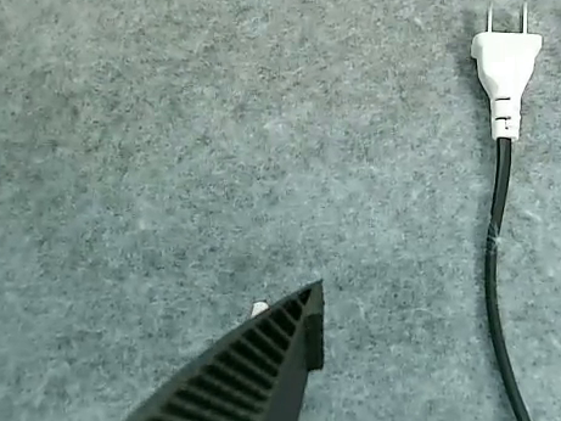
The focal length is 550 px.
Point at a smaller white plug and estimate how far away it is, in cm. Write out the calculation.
Position in the image: (504, 56)
Opposite edges: (477, 63), (531, 76)
Span in pixels = sqrt((531 - 477)^2 + (76 - 63)^2) = 56 px
Physical span ≈ 2.0 cm
Depth = focal length * physical span / span in pixels = 550 * 2.0 / 56 = 19.6 cm
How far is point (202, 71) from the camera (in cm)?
21.2
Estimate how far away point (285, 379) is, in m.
0.101
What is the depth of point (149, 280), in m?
0.192
